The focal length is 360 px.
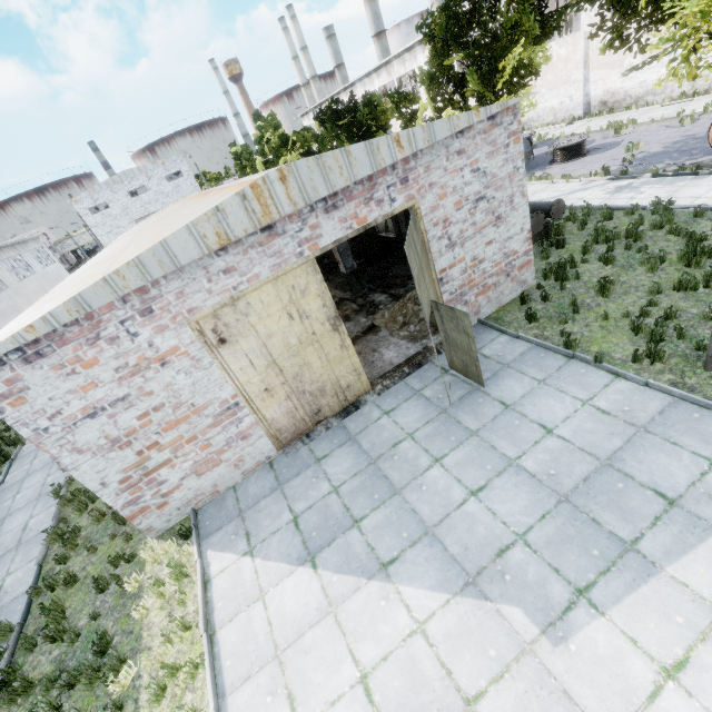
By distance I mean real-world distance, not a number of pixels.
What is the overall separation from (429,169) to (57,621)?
12438 millimetres

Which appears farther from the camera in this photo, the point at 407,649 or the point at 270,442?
the point at 270,442

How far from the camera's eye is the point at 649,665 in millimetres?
4039

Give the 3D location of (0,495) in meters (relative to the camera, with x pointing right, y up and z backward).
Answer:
(-12.36, -4.86, -12.38)

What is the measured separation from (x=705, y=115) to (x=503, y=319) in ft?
63.2

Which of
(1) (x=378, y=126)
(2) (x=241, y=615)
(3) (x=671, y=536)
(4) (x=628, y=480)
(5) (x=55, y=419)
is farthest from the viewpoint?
(1) (x=378, y=126)

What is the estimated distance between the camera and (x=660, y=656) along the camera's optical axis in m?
4.07

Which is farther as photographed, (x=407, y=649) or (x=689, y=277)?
(x=689, y=277)

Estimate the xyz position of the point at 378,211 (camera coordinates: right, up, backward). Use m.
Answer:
(0.51, 3.22, -7.96)

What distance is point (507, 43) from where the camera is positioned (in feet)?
41.7

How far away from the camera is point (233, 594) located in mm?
6477

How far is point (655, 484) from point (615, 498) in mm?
638

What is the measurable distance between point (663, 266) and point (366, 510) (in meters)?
10.1

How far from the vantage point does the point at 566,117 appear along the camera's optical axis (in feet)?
91.2

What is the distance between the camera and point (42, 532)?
29.8ft

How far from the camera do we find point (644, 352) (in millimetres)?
7578

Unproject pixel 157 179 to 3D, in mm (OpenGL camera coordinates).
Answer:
(-33120, 29409, -59375)

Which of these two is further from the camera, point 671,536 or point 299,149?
point 299,149

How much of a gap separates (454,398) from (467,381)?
0.66 meters

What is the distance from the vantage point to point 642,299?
350 inches

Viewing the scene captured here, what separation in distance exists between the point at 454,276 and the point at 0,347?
9.39 metres

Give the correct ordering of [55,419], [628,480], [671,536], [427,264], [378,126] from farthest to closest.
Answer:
1. [378,126]
2. [427,264]
3. [55,419]
4. [628,480]
5. [671,536]

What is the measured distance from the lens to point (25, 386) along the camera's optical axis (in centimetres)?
614
